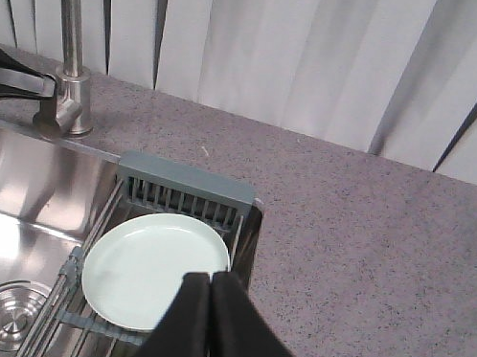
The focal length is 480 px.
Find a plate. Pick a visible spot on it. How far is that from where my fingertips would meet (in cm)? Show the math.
Where the fingertips would meet: at (212, 309), depth ≈ 12.0 cm
Plate: at (134, 269), depth ≈ 60.8 cm
Ahead = object depth − fingertip depth = 60.8 − 12.0 = 48.8 cm
Right of the fingertips ≈ -9.9 cm
Down from the fingertips ≈ 7.0 cm
Total distance = √(ahead² + right² + down²) = √(48.8² + (-9.9)² + 7.0²) = 50.3 cm
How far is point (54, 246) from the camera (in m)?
0.772
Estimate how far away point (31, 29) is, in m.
0.754
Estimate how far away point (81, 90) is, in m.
0.623
